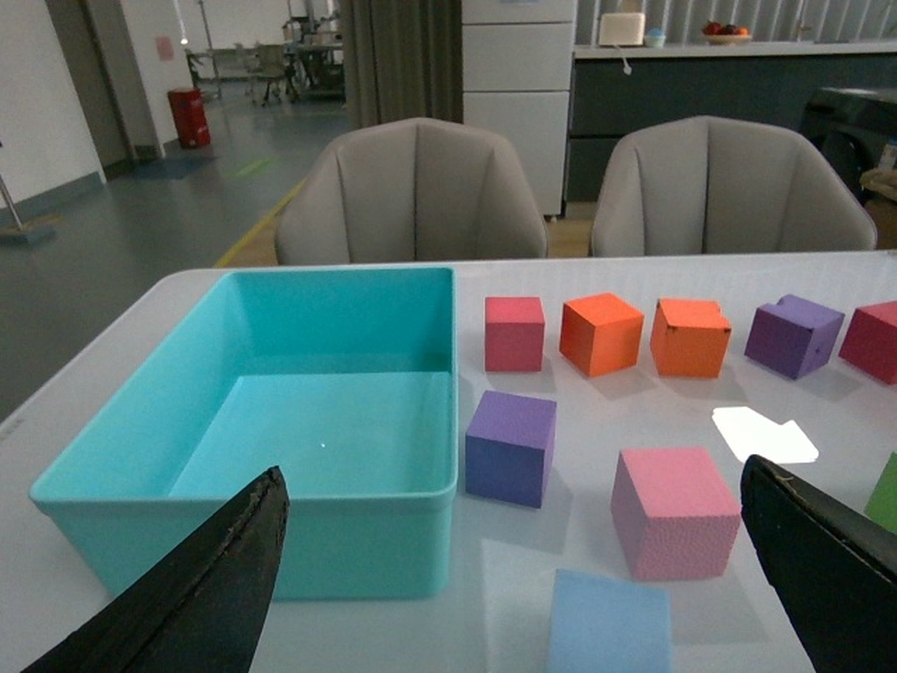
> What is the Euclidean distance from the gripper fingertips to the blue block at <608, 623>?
From the end effector fingertips to the blue block at <608, 623> it is 8.5 inches.
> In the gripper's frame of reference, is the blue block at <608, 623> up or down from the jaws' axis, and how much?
The up/down move of the end effector in its own frame that lines it up with the blue block at <608, 623> is 7.2 inches down.
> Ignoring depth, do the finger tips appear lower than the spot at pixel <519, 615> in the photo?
No.
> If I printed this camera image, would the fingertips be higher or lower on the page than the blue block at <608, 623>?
The fingertips are higher in the camera image.
